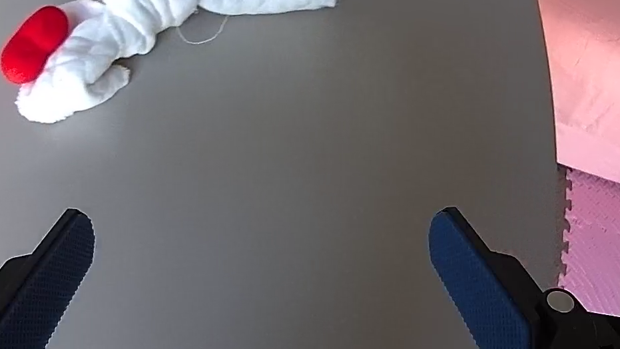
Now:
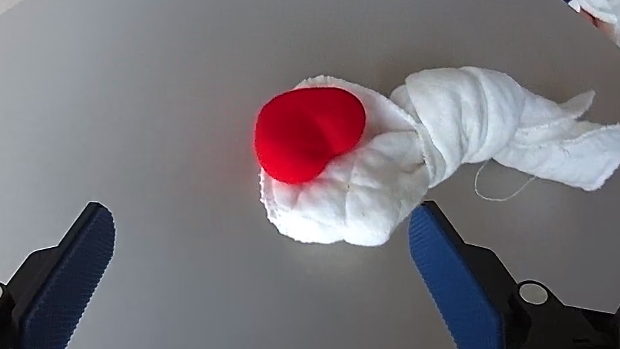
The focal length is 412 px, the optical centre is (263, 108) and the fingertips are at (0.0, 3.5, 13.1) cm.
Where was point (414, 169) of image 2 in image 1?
[102, 38]
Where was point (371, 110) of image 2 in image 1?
[70, 12]
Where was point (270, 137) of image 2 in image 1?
[5, 57]
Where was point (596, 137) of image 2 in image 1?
out of view
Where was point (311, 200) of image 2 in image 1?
[35, 87]
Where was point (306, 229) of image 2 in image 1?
[40, 110]
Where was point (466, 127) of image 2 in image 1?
out of view
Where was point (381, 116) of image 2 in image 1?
[77, 12]
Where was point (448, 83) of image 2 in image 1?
out of view
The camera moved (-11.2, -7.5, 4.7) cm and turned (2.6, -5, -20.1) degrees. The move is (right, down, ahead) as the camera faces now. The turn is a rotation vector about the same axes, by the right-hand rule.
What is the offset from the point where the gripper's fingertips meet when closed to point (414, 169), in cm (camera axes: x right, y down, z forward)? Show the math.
Match in image 1: (102, 38)
Lens distortion: too large to triangulate
Depth by eye ≈ 15.9 cm
Right of the camera ≈ 6.2 cm
Down from the camera ≈ 2.5 cm
From the fingertips = (right, down, depth) − fingertips = (6.2, 2.5, 15.9) − (0.0, 3.5, 13.1) = (6.2, -1.0, 2.8) cm
Between the fingers? no
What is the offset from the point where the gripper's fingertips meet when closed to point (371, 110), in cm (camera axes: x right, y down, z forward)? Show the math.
Match in image 1: (70, 12)
Lens distortion: too large to triangulate
Depth by eye ≈ 17.7 cm
Right of the camera ≈ 4.8 cm
Down from the camera ≈ 0.1 cm
From the fingertips = (right, down, depth) − fingertips = (4.8, 0.1, 17.7) − (0.0, 3.5, 13.1) = (4.8, -3.4, 4.6) cm
Between the fingers? no
